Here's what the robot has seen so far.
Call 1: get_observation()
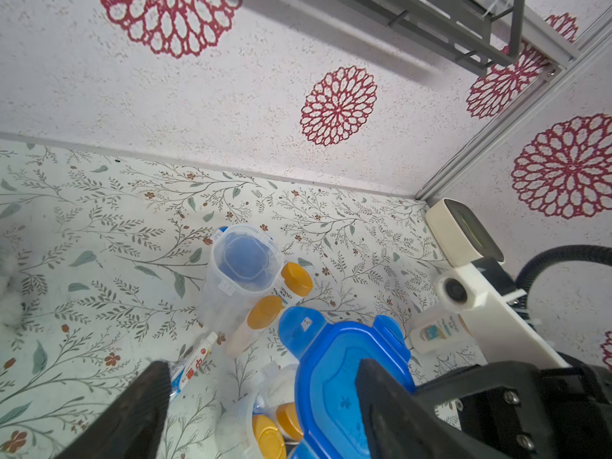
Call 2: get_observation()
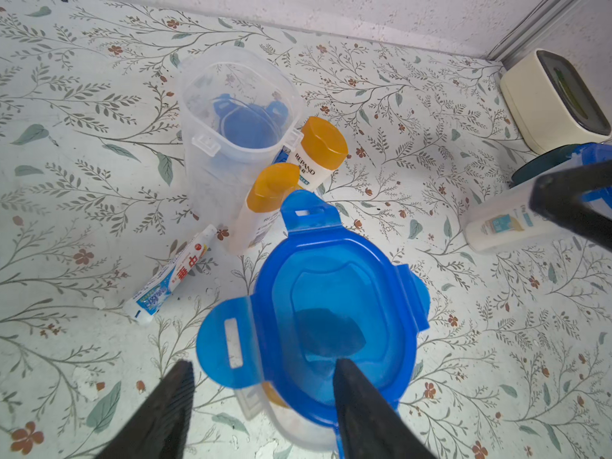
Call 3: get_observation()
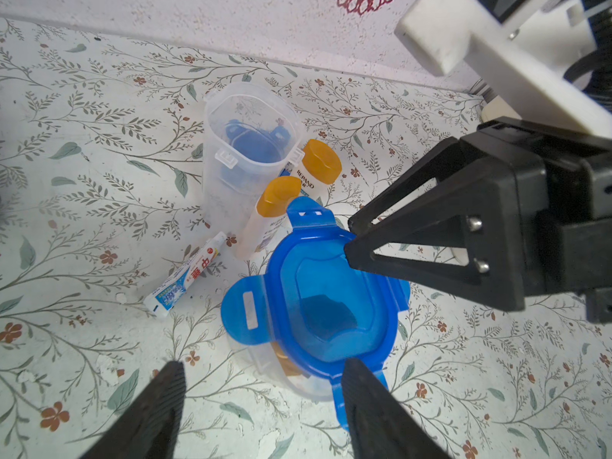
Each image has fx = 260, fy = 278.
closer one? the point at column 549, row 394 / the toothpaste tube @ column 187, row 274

the toothpaste tube @ column 187, row 274

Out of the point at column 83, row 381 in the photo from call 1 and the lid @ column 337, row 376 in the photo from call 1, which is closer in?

the lid @ column 337, row 376 in the photo from call 1

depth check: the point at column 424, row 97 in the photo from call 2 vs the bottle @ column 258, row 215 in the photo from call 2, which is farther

the point at column 424, row 97 in the photo from call 2

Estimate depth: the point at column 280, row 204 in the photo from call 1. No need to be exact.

22 inches

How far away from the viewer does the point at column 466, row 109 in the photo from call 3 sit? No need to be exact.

25 inches

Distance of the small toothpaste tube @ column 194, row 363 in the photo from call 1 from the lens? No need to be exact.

12 inches

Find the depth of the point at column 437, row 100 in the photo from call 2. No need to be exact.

20 inches

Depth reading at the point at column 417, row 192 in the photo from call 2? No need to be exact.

16 inches

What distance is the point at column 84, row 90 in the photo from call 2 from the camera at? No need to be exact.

10 inches

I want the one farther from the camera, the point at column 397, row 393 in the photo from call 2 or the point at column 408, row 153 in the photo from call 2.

the point at column 408, row 153 in the photo from call 2

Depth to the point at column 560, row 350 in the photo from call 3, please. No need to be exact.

17 inches

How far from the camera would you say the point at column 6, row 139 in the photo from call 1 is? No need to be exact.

14 inches

